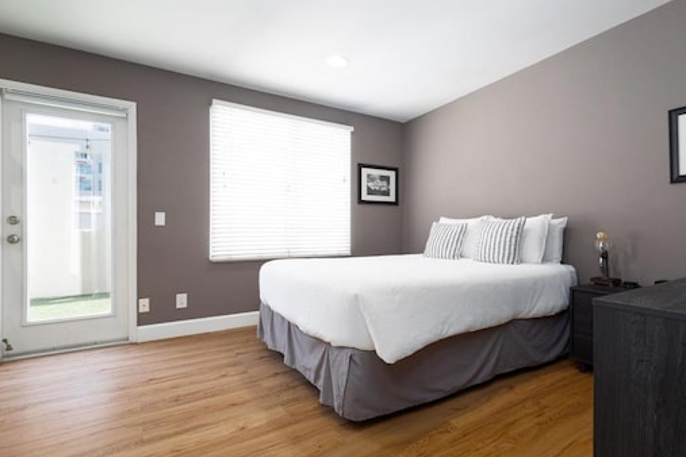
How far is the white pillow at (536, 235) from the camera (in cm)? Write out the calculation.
Edges: (539, 215), (529, 263)
Actual size ≈ 40.5 cm
Apparent size = √((539 − 529)² + (263 − 215)²) = 49 px
Focal length ≈ 350 px
Depth = focal length × actual size ÷ apparent size = 350 × 40.5 ÷ 49 = 289.3 cm
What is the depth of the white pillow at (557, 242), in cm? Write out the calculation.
Edges: (560, 217), (552, 263)
Actual size ≈ 38.8 cm
Apparent size = √((560 − 552)² + (263 − 217)²) = 47 px
Depth = focal length × actual size ÷ apparent size = 350 × 38.8 ÷ 47 = 288.9 cm
